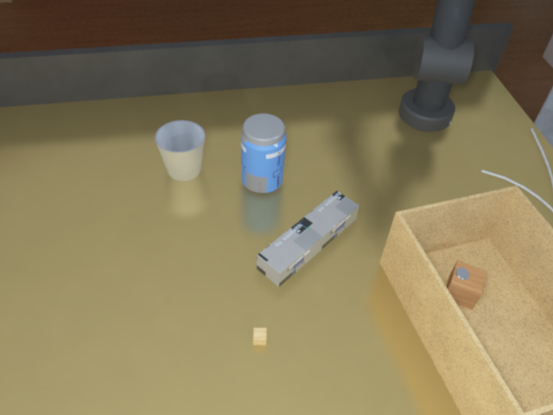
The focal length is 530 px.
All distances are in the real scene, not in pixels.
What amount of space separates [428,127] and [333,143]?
0.635ft

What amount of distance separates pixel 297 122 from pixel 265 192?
212mm

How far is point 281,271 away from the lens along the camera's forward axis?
76.5 centimetres

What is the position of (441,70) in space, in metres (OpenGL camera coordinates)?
(0.299, 0.248, -0.956)

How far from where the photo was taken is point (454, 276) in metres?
0.76

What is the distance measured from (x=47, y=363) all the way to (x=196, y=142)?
0.43 meters

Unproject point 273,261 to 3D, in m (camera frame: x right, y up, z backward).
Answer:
(-0.004, -0.079, -0.775)

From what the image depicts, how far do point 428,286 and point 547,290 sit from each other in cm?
20.3

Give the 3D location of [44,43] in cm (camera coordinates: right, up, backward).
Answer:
(-114.8, 81.0, -260.9)

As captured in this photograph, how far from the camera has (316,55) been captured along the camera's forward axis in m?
1.09

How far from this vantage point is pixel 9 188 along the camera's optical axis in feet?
2.95

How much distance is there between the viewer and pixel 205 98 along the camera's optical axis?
1.09 metres

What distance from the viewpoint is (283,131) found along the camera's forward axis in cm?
84.3

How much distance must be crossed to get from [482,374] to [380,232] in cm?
31.1

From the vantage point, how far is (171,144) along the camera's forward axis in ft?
3.07

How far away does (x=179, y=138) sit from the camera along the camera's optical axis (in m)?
0.94

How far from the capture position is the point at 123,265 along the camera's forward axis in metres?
0.80

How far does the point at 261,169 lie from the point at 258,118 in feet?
0.27
